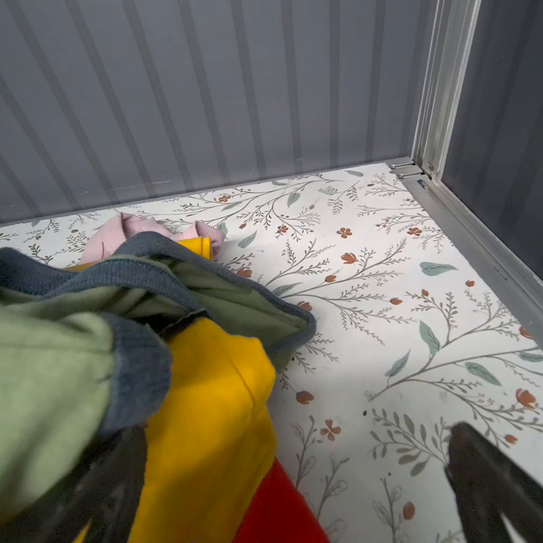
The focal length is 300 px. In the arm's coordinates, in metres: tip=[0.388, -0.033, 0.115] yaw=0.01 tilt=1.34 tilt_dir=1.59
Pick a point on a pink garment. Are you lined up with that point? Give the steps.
Pink garment: at (122, 227)
Going straight down, the gripper lands at: (305, 507)
Error right in the image ~ -0.197 m
Error up in the image ~ 0.247 m
Image right, in the arm's axes = (cos(yaw), sin(yaw)) = (cos(0.01), sin(0.01)) = (1.000, 0.010)
Image up, in the arm's axes = (-sin(yaw), cos(yaw)) = (-0.010, 1.000)
Move = error right * image right + error up * image up = -0.197 * (1.000, 0.010) + 0.247 * (-0.010, 1.000) = (-0.199, 0.245) m
Goal = tip + move = (0.388, -0.033) + (-0.199, 0.245) = (0.189, 0.212) m
Distance to move = sqrt((-0.199)**2 + 0.245**2) = 0.316 m
Lined up (within 0.02 m)? 0.316 >= 0.02, so no
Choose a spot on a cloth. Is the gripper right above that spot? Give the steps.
Cloth: at (279, 517)
Going straight down, the gripper lands at: (305, 507)
Error right in the image ~ -0.012 m
Error up in the image ~ -0.003 m
Image right, in the arm's axes = (cos(yaw), sin(yaw)) = (cos(0.01), sin(0.01)) = (1.000, 0.010)
Image up, in the arm's axes = (-sin(yaw), cos(yaw)) = (-0.010, 1.000)
Move = error right * image right + error up * image up = -0.012 * (1.000, 0.010) + (-0.003) * (-0.010, 1.000) = (-0.012, -0.003) m
Goal = tip + move = (0.388, -0.033) + (-0.012, -0.003) = (0.376, -0.036) m
Distance to move = sqrt((-0.012)**2 + (-0.003)**2) = 0.012 m
Lined up (within 0.02 m)? 0.012 < 0.02, so yes
